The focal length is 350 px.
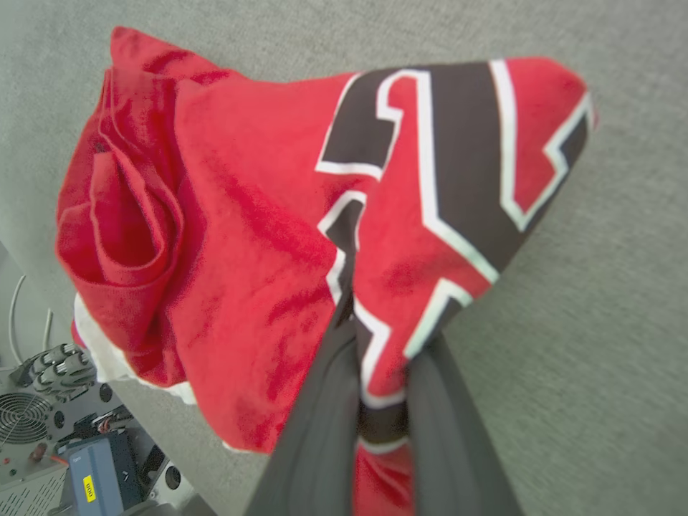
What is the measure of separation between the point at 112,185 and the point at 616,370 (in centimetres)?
19.7

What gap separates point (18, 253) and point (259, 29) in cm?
23.6

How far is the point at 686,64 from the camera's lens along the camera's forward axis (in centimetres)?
10.7

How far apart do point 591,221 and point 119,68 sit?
19.7 cm

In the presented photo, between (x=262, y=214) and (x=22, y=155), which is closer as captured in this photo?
(x=262, y=214)

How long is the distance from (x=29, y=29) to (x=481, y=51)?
13.69 inches

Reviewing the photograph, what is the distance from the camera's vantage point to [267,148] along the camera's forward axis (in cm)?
11.6

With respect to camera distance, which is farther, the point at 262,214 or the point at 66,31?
the point at 66,31

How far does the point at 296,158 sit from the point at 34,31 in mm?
310

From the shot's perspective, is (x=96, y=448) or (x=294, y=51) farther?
(x=96, y=448)

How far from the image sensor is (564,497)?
4.38 inches

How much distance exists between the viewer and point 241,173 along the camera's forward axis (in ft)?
0.411

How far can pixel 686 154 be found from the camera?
0.343 ft

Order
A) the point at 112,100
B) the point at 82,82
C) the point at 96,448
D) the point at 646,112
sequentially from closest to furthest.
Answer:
1. the point at 646,112
2. the point at 112,100
3. the point at 82,82
4. the point at 96,448

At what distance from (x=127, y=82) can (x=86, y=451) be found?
568 millimetres

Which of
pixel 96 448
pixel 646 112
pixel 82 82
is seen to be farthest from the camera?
pixel 96 448

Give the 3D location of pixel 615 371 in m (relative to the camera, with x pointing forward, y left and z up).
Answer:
(0.107, -0.091, -0.038)

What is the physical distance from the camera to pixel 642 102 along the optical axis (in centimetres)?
11.1

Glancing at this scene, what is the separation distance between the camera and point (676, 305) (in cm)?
10.2

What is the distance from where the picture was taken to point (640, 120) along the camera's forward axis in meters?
0.111

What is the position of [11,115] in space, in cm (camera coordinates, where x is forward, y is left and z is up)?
(27.4, 25.2, 10.8)

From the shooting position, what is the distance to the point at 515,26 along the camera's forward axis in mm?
131

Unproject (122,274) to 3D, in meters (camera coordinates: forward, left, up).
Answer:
(0.135, 0.081, -0.006)
